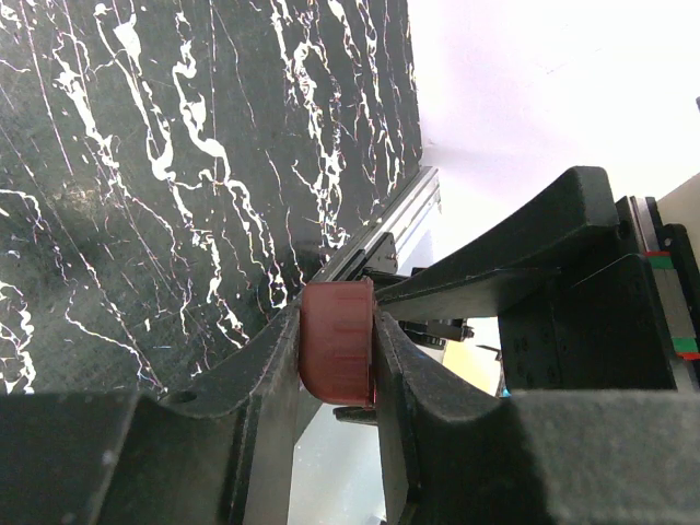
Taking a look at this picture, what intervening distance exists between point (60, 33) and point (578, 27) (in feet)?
1.786

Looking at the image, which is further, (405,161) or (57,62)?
(405,161)

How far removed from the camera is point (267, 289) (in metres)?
0.399

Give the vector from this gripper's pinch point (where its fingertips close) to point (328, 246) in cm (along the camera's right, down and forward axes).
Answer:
(-1.3, -4.0, 33.0)

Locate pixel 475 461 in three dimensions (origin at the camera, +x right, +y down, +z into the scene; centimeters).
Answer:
(1.4, 2.0, 4.5)

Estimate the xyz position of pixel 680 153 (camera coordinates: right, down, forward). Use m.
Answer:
(0.432, -0.143, 0.539)

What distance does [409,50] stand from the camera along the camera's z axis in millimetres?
586

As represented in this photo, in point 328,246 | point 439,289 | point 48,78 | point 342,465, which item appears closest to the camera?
point 439,289

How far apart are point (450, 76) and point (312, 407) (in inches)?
19.18

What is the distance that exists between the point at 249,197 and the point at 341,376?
0.264 meters

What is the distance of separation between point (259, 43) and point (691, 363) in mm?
351

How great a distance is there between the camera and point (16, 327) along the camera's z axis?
0.741 feet

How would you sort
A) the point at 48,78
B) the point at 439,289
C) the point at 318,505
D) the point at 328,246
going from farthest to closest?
the point at 318,505, the point at 328,246, the point at 48,78, the point at 439,289

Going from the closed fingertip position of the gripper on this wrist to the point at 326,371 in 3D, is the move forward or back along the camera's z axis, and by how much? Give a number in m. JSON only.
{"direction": "back", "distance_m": 0.022}

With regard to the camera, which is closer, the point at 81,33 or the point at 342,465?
the point at 81,33

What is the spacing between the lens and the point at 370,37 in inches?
19.33

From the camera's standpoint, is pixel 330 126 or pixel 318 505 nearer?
pixel 330 126

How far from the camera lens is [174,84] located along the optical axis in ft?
0.937

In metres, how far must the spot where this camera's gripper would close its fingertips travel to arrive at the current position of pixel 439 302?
0.055

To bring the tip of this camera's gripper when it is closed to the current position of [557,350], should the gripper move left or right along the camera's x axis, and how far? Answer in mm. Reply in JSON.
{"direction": "right", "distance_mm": 80}

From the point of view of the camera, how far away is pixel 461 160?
695 mm

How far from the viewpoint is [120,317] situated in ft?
0.907

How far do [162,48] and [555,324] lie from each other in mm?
279

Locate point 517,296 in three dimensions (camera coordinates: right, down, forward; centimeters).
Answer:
(7.4, 1.3, 17.9)

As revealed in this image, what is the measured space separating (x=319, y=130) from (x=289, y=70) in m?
0.069

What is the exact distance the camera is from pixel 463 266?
0.164 metres

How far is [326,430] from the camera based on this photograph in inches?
21.11
